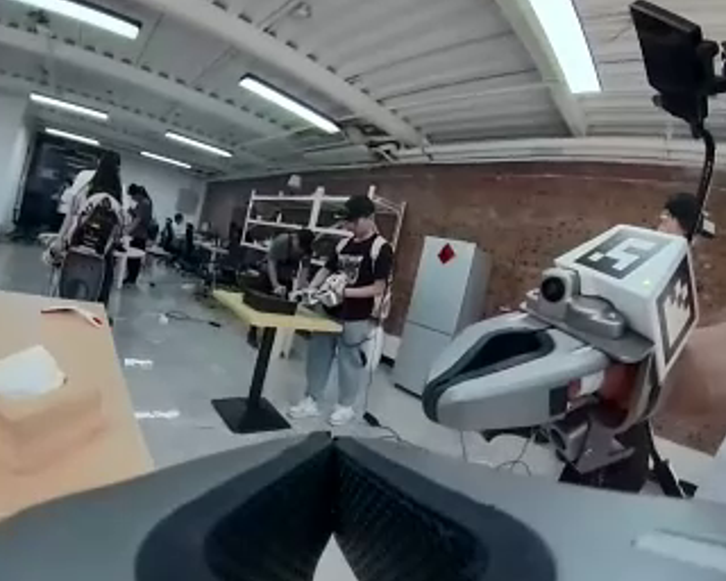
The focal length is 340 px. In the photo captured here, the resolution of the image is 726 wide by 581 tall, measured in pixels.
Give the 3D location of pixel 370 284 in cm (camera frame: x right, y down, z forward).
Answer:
(4.9, -3.4, 206.8)

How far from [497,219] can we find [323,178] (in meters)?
2.962

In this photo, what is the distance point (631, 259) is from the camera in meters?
0.196

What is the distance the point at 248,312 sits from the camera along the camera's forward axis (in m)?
1.742

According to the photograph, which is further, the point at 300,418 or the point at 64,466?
the point at 300,418

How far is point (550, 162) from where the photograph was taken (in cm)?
306.0

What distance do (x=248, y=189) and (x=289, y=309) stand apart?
4303 mm

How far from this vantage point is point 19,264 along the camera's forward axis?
11.285 feet

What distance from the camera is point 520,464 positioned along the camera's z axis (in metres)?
2.238

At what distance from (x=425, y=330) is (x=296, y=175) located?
3395 millimetres

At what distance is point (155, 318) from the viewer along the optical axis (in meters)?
3.326

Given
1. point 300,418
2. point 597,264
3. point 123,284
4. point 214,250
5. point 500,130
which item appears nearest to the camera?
point 597,264

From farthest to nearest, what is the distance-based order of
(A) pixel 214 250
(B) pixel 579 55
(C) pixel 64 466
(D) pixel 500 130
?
(A) pixel 214 250
(D) pixel 500 130
(B) pixel 579 55
(C) pixel 64 466

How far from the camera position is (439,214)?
386.9 centimetres

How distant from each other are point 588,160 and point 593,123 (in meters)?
0.399

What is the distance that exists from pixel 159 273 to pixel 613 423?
6238 mm

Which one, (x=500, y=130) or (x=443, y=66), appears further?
(x=500, y=130)

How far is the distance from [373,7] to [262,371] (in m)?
2.592

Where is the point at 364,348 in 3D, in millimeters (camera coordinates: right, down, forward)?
(10, 384, 2252)

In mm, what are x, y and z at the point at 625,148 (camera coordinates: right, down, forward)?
(2258, -1162, 2427)

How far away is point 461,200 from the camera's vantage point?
3680 millimetres

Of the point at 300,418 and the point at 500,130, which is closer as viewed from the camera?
the point at 300,418

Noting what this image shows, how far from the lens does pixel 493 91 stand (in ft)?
8.561
